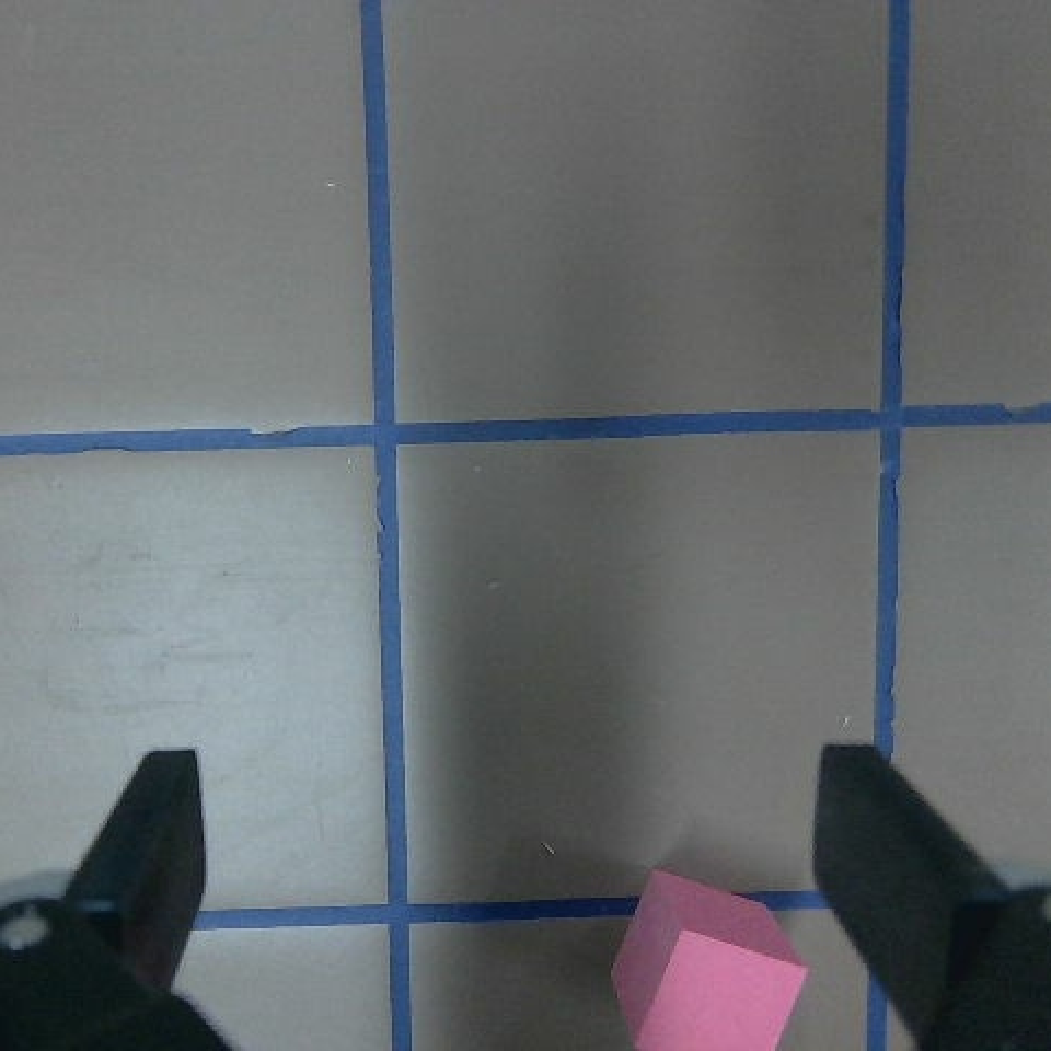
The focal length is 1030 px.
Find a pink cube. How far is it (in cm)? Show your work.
Position in the image: (708, 986)
Edge pixels: (620, 950), (794, 1009)
Apparent size = √((794 - 620)² + (1009 - 950)²) = 184 px
Actual size ≈ 8.2 cm
Depth = focal length · actual size / apparent size = 1030 · 8.2 / 184 = 45.9 cm
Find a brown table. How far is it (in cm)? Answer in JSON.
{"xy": [132, 217], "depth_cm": 46.8}
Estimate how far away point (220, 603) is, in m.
0.49
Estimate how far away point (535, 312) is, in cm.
47.4
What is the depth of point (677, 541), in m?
0.49
